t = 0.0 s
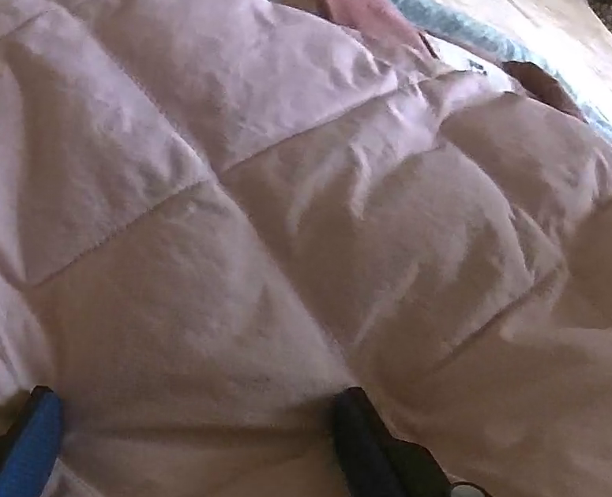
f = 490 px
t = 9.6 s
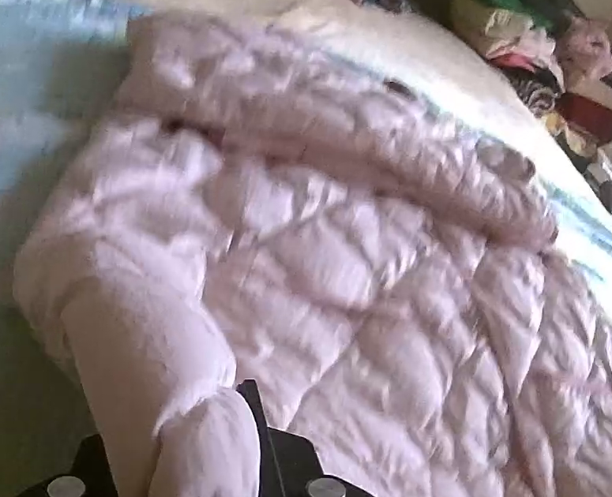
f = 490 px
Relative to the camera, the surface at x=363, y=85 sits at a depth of 45.7 centimetres.
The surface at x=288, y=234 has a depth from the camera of 29.0 centimetres.
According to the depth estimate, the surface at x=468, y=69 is 132.8 centimetres from the camera.
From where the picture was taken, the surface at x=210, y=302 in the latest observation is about 22.4 centimetres away.
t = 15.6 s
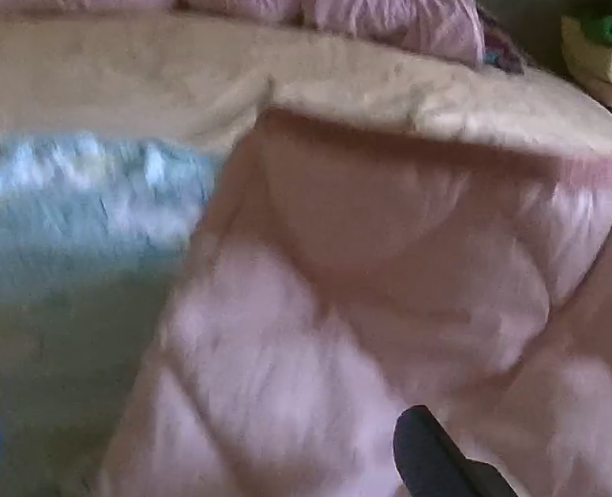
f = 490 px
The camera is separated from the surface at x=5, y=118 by 50.1 centimetres.
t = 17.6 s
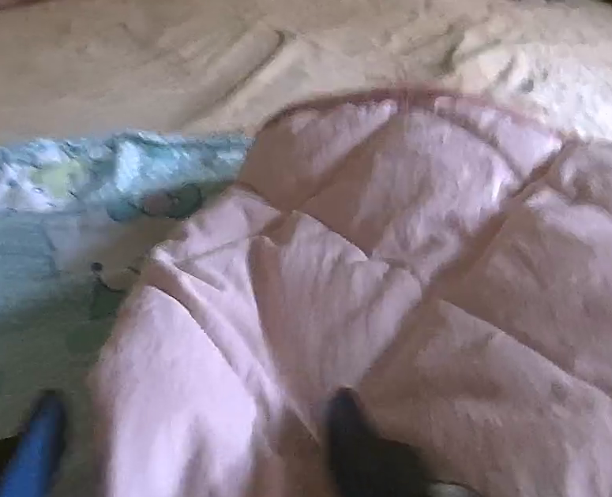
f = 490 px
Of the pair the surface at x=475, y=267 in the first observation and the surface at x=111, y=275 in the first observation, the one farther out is the surface at x=475, y=267 in the first observation.
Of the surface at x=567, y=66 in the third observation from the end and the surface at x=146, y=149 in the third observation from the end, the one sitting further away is the surface at x=567, y=66 in the third observation from the end.
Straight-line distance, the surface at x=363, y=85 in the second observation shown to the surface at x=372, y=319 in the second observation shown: 27.6 centimetres.
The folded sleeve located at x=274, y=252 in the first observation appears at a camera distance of 11.5 centimetres.
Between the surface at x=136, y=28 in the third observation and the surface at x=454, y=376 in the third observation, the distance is 102.3 centimetres.
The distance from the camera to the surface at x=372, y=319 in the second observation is 26.5 centimetres.
